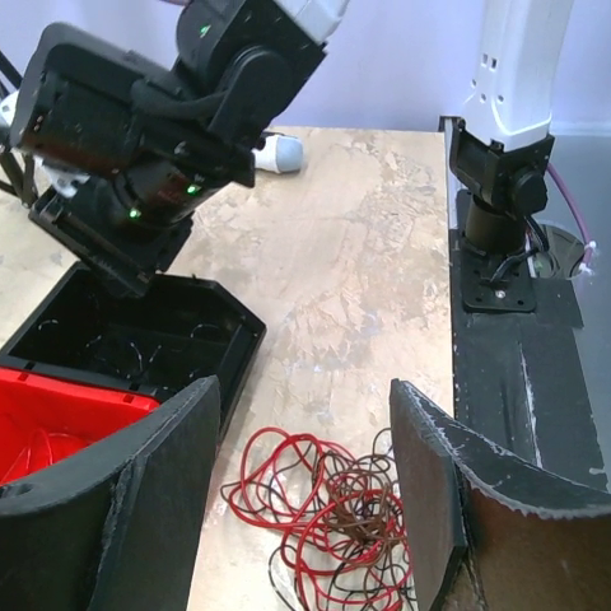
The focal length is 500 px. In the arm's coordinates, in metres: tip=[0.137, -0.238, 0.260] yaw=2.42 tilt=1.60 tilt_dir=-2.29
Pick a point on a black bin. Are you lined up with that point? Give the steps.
Black bin: pixel (187, 331)
Spot straight below the gripper: (338, 600)
Gap right in the picture ≈ -0.141 m
Gap up in the picture ≈ 0.230 m
Picture right, in the arm's axes = (cos(yaw), sin(yaw)) = (cos(2.42), sin(2.42)) = (-0.751, 0.661)
Picture up, in the arm's axes = (-sin(yaw), cos(yaw)) = (-0.661, -0.751)
Move = gap right × picture right + gap up × picture up = -0.141 × (-0.751, 0.661) + 0.230 × (-0.661, -0.751) = (-0.046, -0.266) m
Goal = tip + move = (0.137, -0.238) + (-0.046, -0.266) = (0.091, -0.504) m
Distance to move = √((-0.046)² + (-0.266)²) = 0.270 m
Lined up (within 0.02 m)? 0.270 ≥ 0.02, so no
